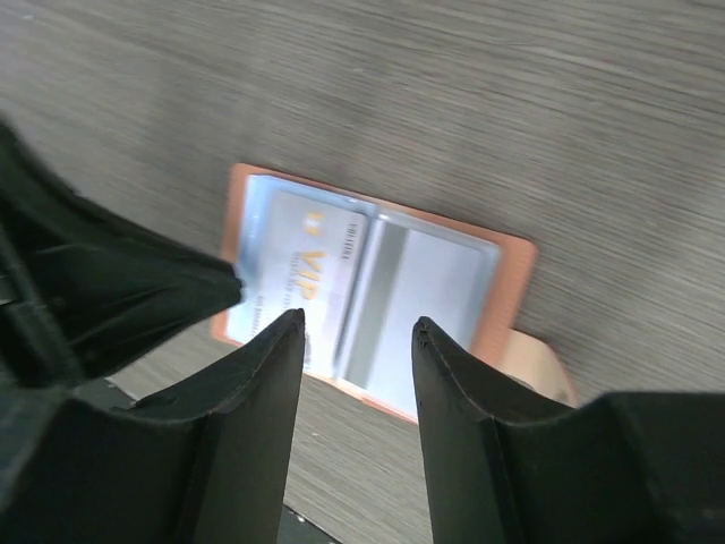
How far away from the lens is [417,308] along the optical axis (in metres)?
0.212

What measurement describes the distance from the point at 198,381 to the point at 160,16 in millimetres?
245

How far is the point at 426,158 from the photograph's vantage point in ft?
0.675

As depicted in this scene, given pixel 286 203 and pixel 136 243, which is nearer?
pixel 136 243

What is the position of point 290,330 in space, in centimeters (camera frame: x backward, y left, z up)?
(-12.6, 2.1, -1.7)

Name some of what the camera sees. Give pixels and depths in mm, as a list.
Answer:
- holder [515,278]: 197 mm
- VIP card [312,266]: 228 mm

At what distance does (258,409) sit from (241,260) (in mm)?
170

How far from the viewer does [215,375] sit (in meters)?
0.091

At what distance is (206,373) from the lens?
3.68 inches

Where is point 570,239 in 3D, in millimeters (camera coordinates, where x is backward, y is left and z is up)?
(-188, -88, 14)

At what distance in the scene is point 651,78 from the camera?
0.168 metres

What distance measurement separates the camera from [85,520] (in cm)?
4.0

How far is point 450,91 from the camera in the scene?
0.646 ft

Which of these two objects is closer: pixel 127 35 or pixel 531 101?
pixel 531 101

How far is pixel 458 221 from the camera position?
20.5cm

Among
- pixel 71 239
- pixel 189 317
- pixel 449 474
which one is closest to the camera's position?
pixel 449 474

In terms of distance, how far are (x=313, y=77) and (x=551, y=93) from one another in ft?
0.367

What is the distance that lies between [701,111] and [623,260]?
0.061 meters
